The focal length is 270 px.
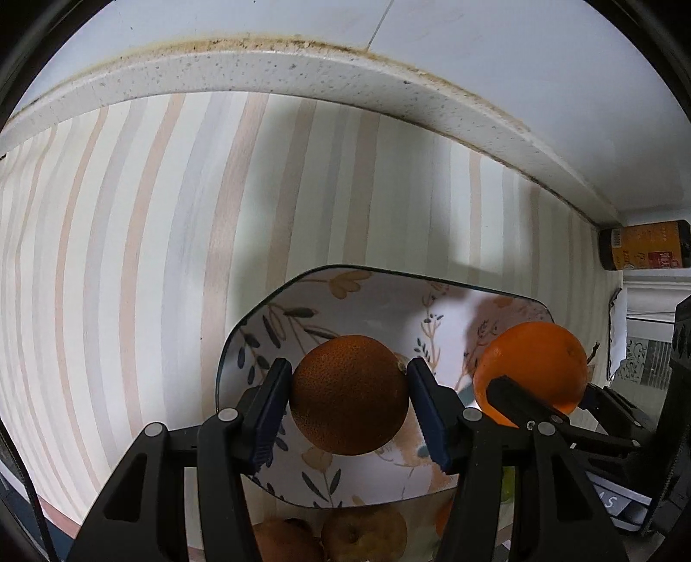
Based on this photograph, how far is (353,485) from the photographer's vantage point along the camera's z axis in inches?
5.84

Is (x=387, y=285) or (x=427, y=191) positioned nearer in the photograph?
(x=387, y=285)

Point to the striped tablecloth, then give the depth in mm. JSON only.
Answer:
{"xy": [129, 241], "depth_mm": 125}

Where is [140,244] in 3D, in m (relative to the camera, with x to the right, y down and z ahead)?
(-0.130, -0.031, 0.127)

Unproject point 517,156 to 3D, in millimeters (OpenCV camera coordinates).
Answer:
(154, -123, 178)

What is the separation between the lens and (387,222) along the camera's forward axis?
0.545ft

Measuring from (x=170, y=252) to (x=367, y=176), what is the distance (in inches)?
5.26

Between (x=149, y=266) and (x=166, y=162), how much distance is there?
2.72 inches

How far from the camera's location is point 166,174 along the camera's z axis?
0.129 metres

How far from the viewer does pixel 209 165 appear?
0.446 ft

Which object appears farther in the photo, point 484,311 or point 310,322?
point 484,311

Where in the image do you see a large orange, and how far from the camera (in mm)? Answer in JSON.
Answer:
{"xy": [533, 368], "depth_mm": 126}

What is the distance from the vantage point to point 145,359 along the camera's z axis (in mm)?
130

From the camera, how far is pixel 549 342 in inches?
5.06

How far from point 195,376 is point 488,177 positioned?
0.266 metres

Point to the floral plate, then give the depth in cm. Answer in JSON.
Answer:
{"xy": [380, 298], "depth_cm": 14.7}

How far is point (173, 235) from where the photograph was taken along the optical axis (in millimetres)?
133

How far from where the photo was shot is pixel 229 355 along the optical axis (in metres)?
0.119

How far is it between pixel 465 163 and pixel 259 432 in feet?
0.728

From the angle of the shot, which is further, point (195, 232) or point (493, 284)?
point (493, 284)
